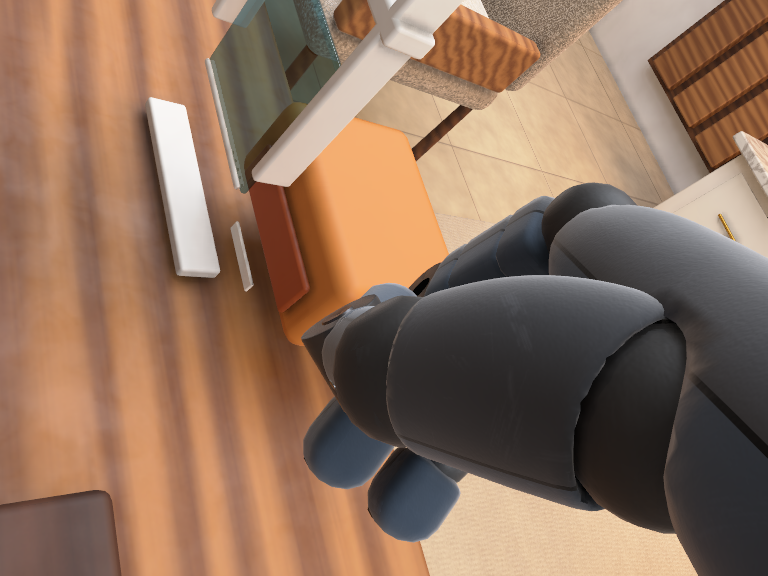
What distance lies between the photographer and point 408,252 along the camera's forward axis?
19.90 inches

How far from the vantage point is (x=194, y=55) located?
2.178ft

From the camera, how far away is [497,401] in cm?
7.6

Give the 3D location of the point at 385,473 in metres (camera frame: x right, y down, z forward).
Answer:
(0.000, 0.041, 0.144)

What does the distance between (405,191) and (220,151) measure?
198 mm

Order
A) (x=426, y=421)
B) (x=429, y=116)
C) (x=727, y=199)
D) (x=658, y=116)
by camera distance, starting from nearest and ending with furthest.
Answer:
(x=426, y=421) → (x=429, y=116) → (x=727, y=199) → (x=658, y=116)

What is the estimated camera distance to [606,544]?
1.952 metres

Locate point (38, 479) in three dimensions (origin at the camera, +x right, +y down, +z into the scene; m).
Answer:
(-0.210, 0.116, 0.399)

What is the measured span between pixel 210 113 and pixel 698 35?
3.885m

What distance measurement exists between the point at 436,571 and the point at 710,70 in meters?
3.390

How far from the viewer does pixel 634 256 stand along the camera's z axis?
0.279 ft

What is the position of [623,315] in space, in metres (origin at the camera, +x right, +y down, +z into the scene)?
(0.027, 0.003, 0.073)

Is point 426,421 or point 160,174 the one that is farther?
point 160,174

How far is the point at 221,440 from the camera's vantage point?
48.7cm

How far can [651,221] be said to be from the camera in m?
0.093

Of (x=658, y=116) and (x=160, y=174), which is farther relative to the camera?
(x=658, y=116)

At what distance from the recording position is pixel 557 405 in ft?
0.234

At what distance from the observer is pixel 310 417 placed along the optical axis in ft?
1.793

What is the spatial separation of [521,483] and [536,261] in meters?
0.049

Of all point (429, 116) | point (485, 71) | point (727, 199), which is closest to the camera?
point (485, 71)

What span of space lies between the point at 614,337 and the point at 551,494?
20mm

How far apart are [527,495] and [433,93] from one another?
1133mm

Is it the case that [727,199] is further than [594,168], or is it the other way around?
[594,168]
